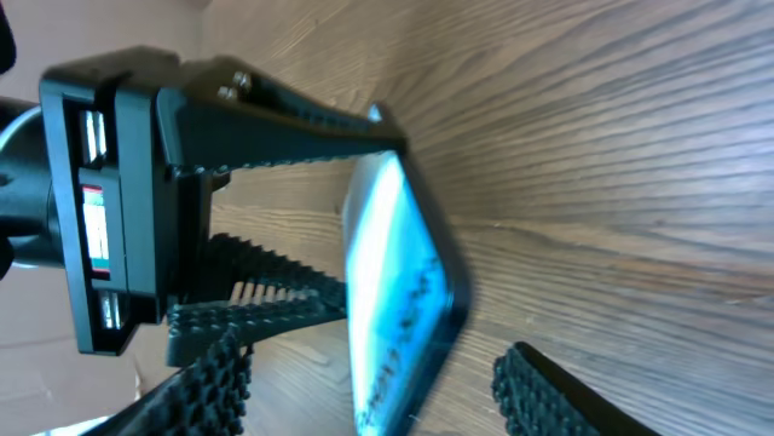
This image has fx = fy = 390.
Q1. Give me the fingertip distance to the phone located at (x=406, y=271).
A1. 2.3 cm

